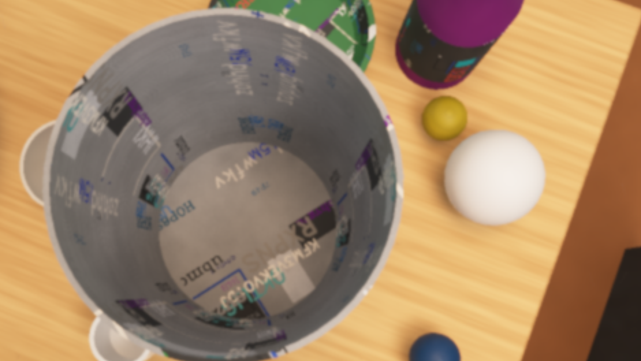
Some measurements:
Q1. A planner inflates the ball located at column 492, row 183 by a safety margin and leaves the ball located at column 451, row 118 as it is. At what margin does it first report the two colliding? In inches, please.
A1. 0.3

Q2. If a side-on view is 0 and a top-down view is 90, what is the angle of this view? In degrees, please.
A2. 79

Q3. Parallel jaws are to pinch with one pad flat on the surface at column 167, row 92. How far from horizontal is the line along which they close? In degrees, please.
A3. 3

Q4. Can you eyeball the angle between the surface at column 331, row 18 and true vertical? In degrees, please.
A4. 90

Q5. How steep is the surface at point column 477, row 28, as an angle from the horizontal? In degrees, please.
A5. 61

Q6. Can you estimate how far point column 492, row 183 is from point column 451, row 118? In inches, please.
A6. 2.1

